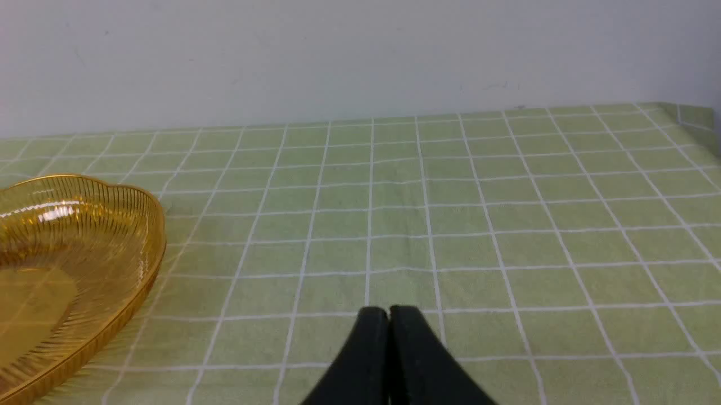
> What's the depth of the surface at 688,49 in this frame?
Approximately 522 mm.
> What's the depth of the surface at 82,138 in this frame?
Approximately 573 mm.
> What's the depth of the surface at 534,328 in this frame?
Approximately 312 mm.
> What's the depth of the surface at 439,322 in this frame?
Approximately 321 mm.
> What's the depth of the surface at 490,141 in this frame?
Approximately 509 mm.
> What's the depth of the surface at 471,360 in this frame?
Approximately 296 mm.
